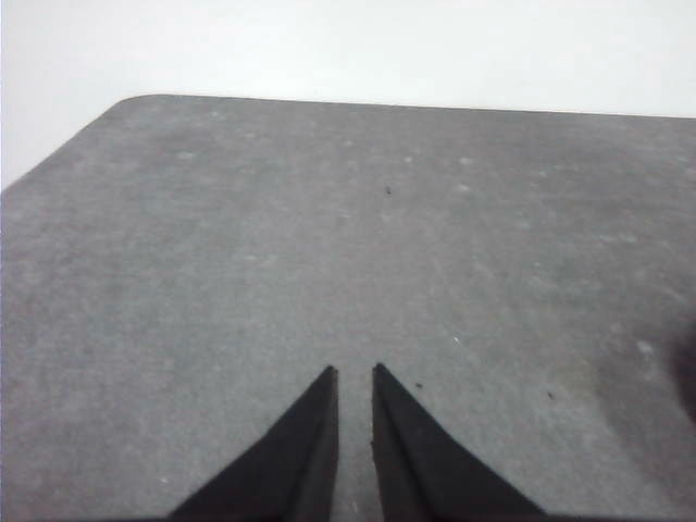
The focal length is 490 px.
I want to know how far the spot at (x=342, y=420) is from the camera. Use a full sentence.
The scene depth at the spot at (x=342, y=420) is 25 centimeters.
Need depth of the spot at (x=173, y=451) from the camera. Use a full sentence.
From where the picture was taken, the spot at (x=173, y=451) is about 23 centimeters away.
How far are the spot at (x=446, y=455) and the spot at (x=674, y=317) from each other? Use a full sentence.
The real-world distance between the spot at (x=446, y=455) and the spot at (x=674, y=317) is approximately 33 centimeters.
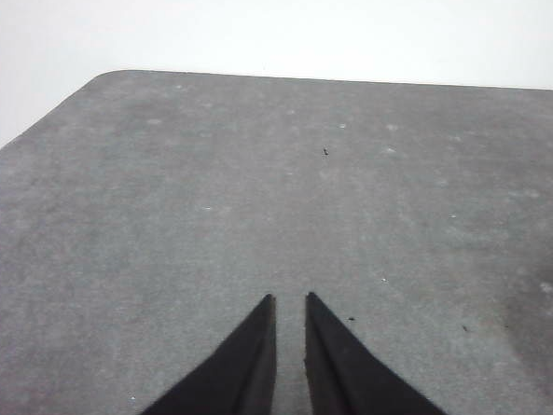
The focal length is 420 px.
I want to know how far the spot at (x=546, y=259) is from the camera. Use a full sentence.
The scene depth at the spot at (x=546, y=259) is 33 centimeters.
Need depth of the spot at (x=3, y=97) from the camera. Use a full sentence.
From where the picture was taken, the spot at (x=3, y=97) is about 72 centimeters away.
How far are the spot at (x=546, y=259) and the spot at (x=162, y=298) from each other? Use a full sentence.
The real-world distance between the spot at (x=546, y=259) and the spot at (x=162, y=298) is approximately 29 centimeters.
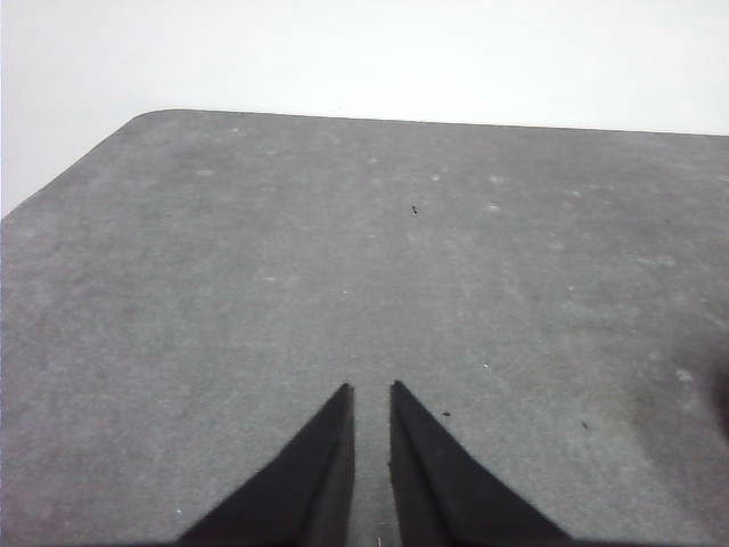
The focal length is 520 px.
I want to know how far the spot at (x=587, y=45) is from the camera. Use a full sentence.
The scene depth at the spot at (x=587, y=45) is 66 centimeters.
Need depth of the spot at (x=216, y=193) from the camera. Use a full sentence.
From where the picture was taken, the spot at (x=216, y=193) is about 48 centimeters away.
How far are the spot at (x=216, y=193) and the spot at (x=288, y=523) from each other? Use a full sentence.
The real-world distance between the spot at (x=216, y=193) and the spot at (x=288, y=523) is approximately 45 centimeters.
